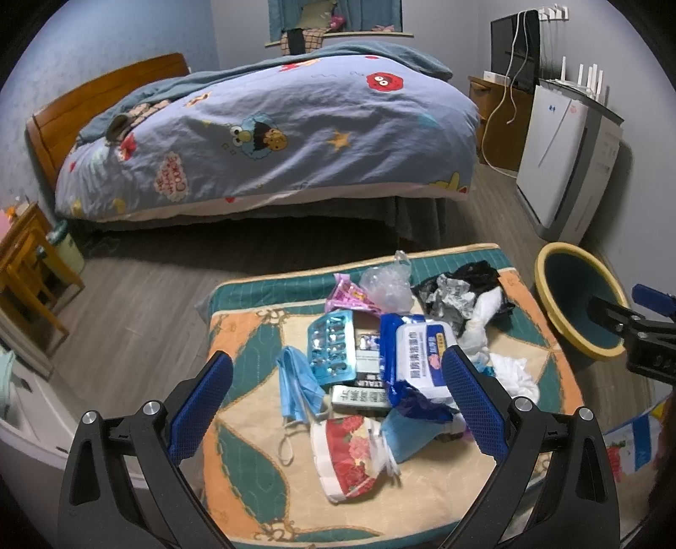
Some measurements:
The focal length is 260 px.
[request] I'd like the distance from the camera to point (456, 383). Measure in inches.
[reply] about 3.7 inches
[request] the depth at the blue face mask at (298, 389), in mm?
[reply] about 266 millimetres
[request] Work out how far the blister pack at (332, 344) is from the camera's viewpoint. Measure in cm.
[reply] about 31.4 centimetres
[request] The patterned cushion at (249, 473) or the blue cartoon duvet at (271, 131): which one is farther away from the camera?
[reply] the blue cartoon duvet
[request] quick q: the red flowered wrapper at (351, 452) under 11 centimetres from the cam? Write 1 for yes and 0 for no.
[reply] 0
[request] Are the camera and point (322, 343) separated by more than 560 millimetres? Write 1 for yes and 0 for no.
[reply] 0
